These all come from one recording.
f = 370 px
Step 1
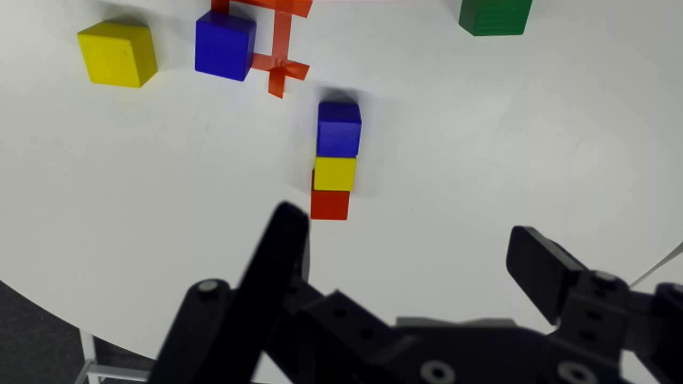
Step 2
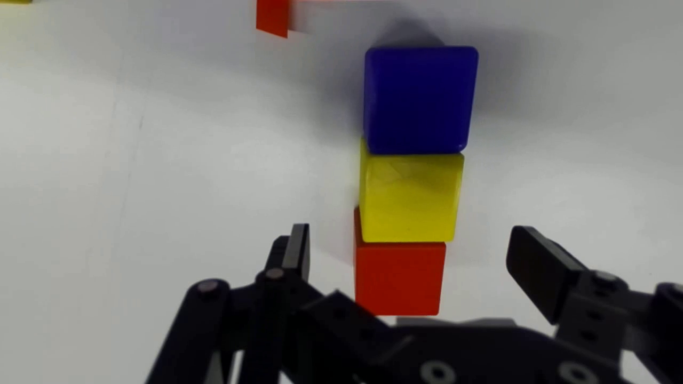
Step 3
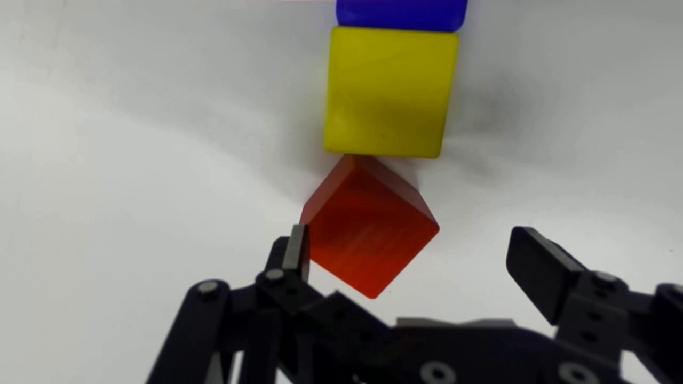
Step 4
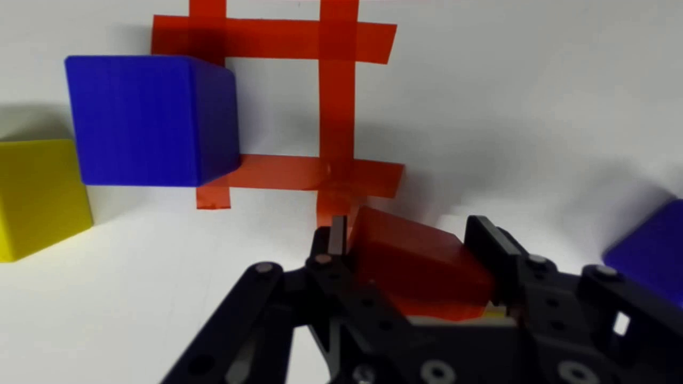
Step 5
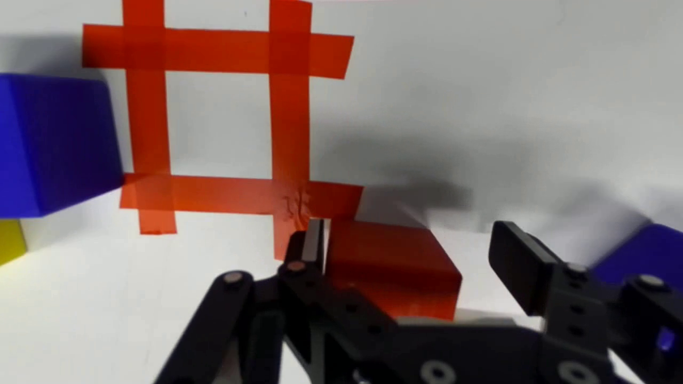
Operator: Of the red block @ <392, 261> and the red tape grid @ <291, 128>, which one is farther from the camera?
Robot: Probably the red tape grid.
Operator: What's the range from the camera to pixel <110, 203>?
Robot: Approximately 180 mm.
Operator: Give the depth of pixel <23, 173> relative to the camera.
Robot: 125 mm, roughly.
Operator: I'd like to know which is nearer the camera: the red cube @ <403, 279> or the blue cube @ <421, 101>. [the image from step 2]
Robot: Pretty sure it's the blue cube.
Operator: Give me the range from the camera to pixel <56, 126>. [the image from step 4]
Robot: About 193 mm.
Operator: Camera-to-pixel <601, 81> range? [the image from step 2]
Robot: 215 mm from the camera.
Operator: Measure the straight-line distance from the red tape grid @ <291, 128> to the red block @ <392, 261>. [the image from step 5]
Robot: Around 76 mm, point to point.
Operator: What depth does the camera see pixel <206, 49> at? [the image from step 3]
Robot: The camera is 190 mm from pixel <206, 49>.
